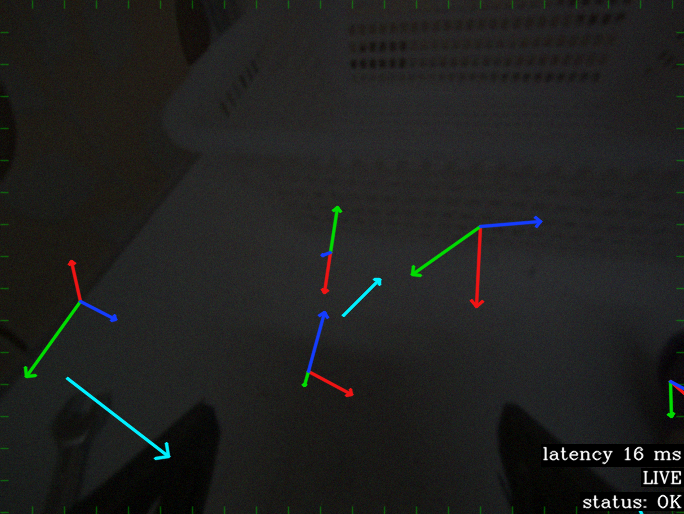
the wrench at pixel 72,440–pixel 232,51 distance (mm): 234
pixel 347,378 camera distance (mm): 167
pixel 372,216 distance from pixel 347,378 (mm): 93
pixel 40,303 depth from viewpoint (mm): 241
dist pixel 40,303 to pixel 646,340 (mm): 422
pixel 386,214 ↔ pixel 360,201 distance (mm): 21
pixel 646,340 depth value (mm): 152
